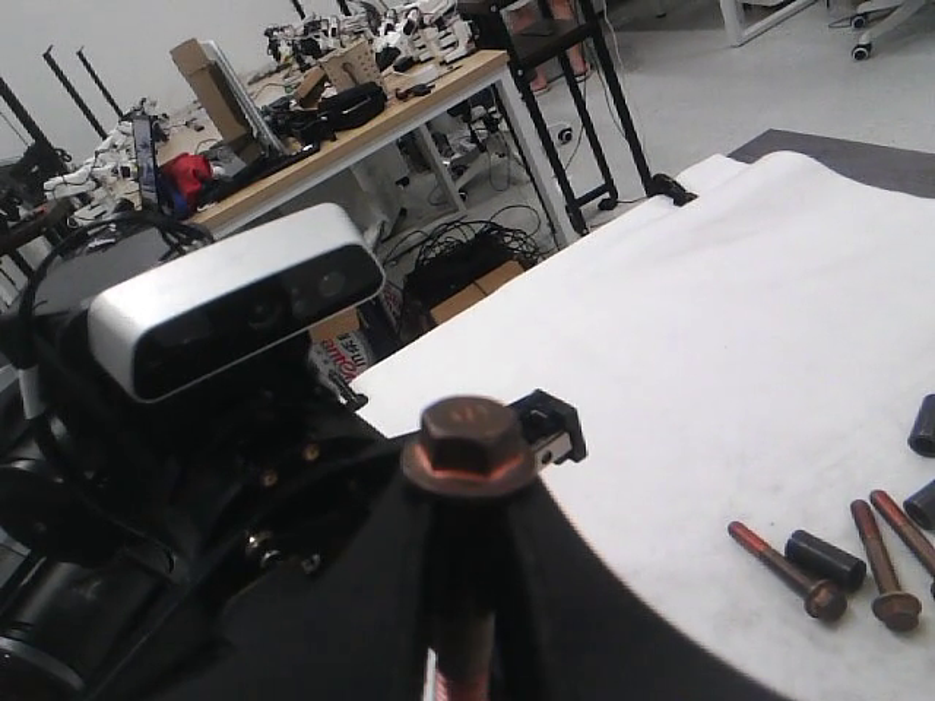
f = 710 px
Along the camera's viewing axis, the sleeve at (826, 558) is 35.9 cm out.
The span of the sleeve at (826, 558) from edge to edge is 1.8 cm.
